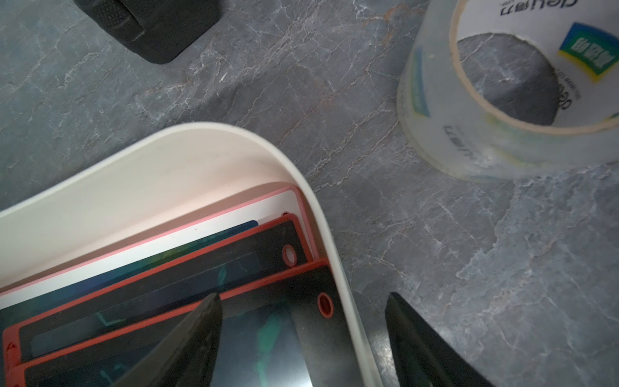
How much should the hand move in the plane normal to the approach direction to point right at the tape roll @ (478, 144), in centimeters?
right: 7.3, up: 6.2
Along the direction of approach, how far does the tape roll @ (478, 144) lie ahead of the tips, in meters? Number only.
0.028
